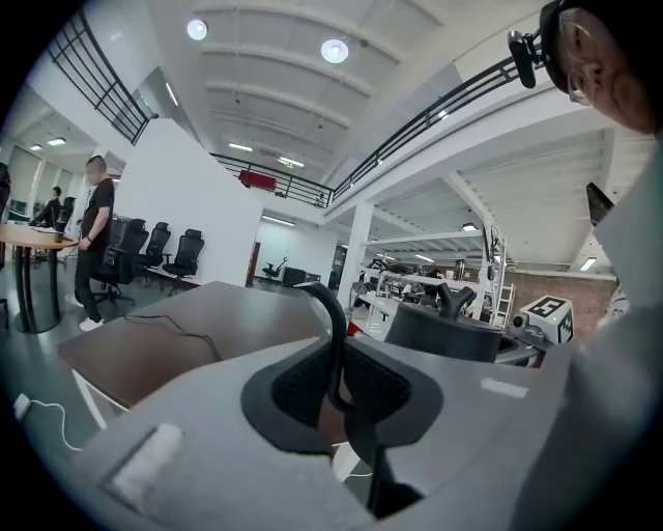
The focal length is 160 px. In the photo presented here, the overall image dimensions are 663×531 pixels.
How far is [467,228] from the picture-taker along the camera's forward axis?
2066 millimetres

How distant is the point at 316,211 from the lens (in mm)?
4557

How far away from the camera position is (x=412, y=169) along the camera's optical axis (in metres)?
1.48

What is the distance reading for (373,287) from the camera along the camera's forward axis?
2.46m

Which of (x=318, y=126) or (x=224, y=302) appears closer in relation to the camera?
(x=224, y=302)

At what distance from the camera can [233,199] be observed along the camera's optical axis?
8.304ft

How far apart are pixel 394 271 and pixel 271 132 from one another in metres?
6.76

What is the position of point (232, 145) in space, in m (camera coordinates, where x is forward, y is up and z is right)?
(4.988, 4.932, -4.233)

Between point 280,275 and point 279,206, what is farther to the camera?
point 280,275

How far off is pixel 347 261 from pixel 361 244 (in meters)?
0.37

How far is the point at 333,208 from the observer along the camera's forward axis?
13.094 ft

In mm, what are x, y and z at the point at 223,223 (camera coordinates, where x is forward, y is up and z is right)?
(2472, 718, -2008)

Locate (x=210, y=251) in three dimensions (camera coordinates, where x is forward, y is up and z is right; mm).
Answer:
(2383, 202, -2192)

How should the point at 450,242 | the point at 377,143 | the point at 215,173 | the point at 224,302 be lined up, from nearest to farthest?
the point at 224,302 → the point at 450,242 → the point at 215,173 → the point at 377,143

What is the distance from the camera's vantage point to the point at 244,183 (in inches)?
147.57

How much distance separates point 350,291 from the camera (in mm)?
2405

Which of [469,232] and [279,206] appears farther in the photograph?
[279,206]

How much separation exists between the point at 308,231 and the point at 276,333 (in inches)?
192.11

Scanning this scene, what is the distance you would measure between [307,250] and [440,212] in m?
3.98

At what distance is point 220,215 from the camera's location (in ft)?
7.98

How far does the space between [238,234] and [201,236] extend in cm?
68.7

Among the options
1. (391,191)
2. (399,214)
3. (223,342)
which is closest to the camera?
(223,342)

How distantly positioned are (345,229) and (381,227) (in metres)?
1.17
